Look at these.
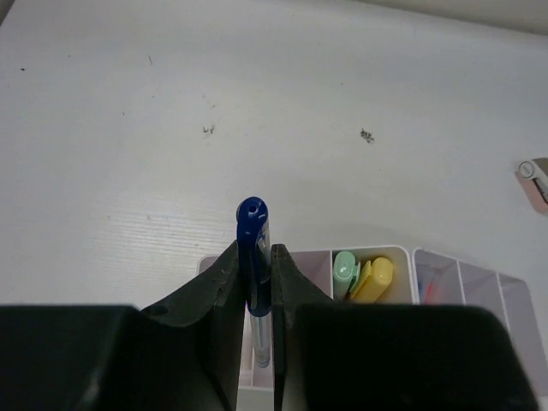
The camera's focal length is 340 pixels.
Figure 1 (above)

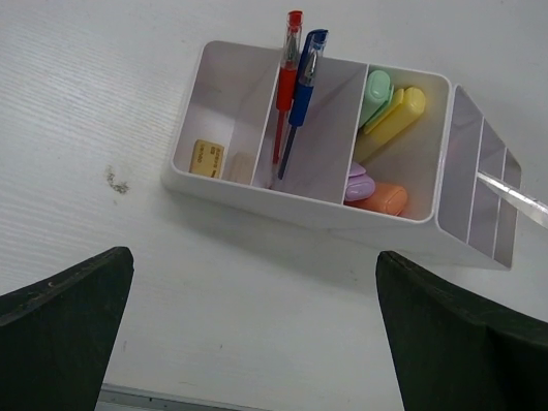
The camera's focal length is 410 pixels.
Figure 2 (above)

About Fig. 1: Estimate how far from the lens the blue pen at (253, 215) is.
11.2 cm.
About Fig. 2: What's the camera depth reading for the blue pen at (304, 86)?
25.5 cm.
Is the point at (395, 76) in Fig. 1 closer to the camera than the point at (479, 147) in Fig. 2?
No.
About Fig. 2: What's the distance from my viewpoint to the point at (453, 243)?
26.1 cm.
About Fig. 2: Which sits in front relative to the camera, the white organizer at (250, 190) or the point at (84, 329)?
The point at (84, 329).
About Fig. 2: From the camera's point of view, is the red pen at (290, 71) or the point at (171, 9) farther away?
The point at (171, 9).
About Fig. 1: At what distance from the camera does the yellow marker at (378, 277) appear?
22.8 cm.
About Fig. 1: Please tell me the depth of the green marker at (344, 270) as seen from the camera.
22.9 cm.
